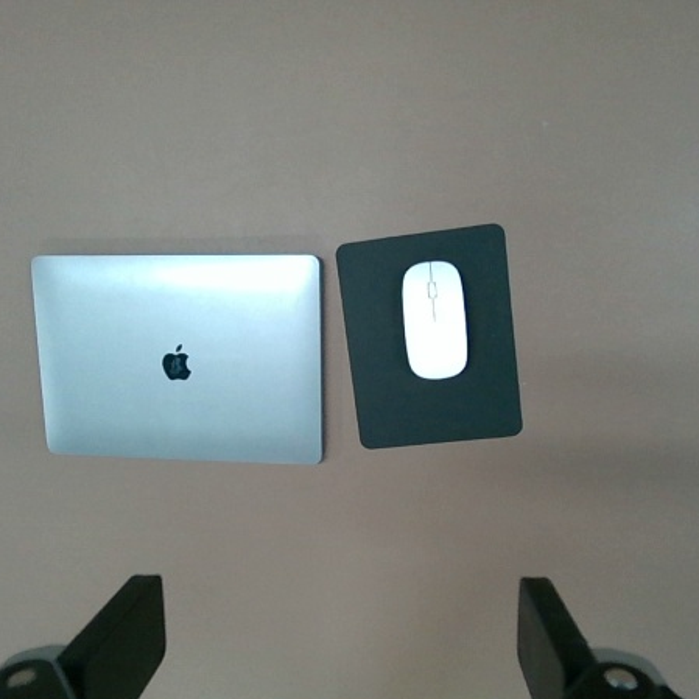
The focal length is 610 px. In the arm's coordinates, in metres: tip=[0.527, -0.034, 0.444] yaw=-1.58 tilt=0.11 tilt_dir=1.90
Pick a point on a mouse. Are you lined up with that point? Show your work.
Mouse: pixel (433, 312)
Spot straight below the gripper: (414, 386)
Gap right in the image ≈ 0.020 m
Gap up in the image ≈ 0.074 m
Image right, in the arm's axes = (cos(yaw), sin(yaw)) = (cos(-1.58), sin(-1.58)) = (-0.009, -1.000)
Image up, in the arm's axes = (-sin(yaw), cos(yaw)) = (1.000, -0.009)
Move = gap right × image right + gap up × image up = 0.020 × (-0.009, -1.000) + 0.074 × (1.000, -0.009) = (0.074, -0.021) m
Goal = tip + move = (0.527, -0.034) + (0.074, -0.021) = (0.601, -0.055) m
Length of the move = √(0.074² + (-0.021)²) = 0.077 m
Lined up (within 0.02 m)? 0.077 ≥ 0.02, so no
